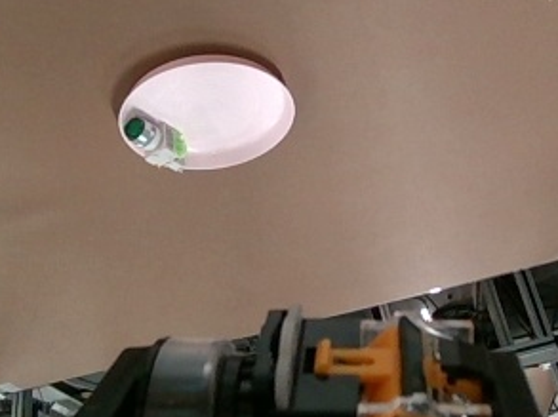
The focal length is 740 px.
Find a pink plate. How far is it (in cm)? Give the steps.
Pixel: (227, 103)
Endpoints: (120, 112), (294, 112)
Span in the image = 294 - 120 = 174 px
True span: about 18.0 cm
Depth = focal length * true span / span in the image = 740 * 18.0 / 174 = 76.6 cm
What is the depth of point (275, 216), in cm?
100.6
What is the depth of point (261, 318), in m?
1.28
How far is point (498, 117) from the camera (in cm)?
92.5
